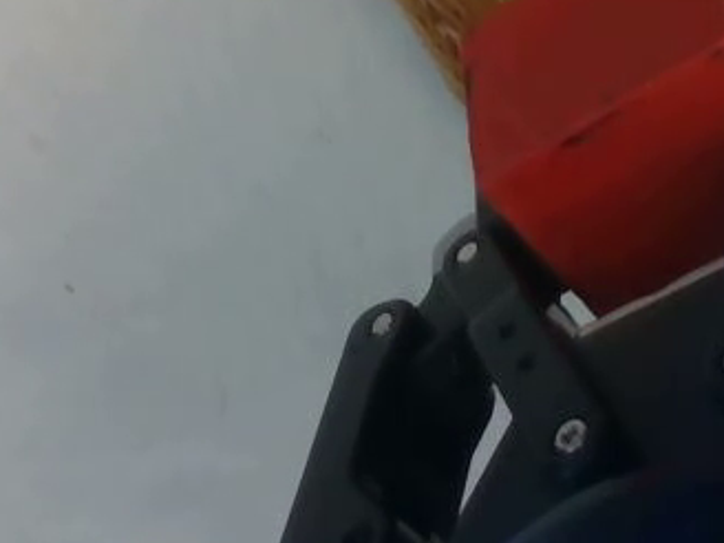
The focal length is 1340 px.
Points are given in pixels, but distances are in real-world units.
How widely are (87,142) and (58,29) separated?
0.153 feet

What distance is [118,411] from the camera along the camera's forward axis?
0.598m

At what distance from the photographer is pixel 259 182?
52.1cm

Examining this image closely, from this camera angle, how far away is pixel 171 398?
59.4cm

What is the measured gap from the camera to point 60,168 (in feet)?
1.700

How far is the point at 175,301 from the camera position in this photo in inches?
22.02

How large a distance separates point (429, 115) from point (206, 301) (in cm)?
12.7

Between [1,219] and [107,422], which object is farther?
[107,422]

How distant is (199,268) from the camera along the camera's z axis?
548 millimetres

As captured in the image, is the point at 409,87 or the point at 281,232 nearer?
the point at 409,87

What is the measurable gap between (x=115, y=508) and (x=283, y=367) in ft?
0.391

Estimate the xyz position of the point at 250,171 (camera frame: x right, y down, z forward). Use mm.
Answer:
(-42, -38, 518)

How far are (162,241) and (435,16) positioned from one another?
0.177 m

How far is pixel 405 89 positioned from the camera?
0.494 meters

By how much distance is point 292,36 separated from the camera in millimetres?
481

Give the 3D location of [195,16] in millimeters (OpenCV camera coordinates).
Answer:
(-58, -89, 477)

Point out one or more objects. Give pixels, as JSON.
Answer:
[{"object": "red cube", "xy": [614, 118]}]
